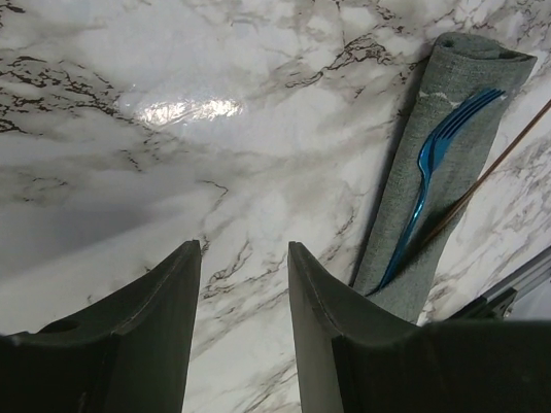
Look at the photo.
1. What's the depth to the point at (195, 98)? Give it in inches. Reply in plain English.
The depth of the point at (195, 98) is 5.7 in.
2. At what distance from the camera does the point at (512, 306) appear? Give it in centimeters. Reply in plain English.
The distance from the camera to the point at (512, 306) is 64.0 cm.
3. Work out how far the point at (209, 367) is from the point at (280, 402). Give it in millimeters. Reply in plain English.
The distance separating the point at (209, 367) and the point at (280, 402) is roughly 108 mm.
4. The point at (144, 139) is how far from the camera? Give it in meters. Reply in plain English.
Seen from the camera, the point at (144, 139) lies at a depth of 0.141 m.
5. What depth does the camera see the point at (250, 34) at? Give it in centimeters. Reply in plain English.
The camera is separated from the point at (250, 34) by 14.8 cm.
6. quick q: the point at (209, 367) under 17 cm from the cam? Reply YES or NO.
NO
